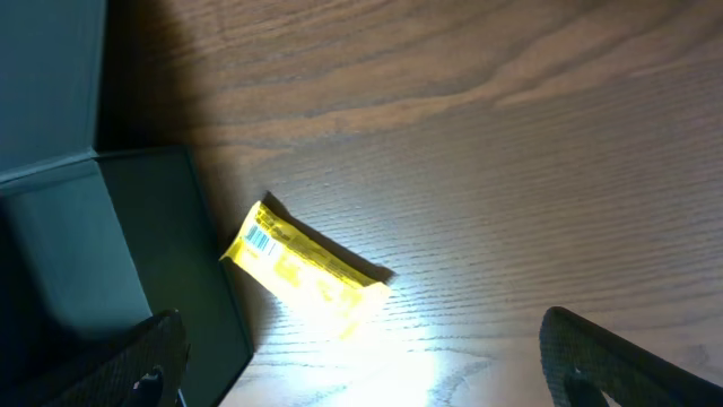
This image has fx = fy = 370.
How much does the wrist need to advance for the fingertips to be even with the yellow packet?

14.1 cm.

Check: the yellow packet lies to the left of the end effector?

Yes.

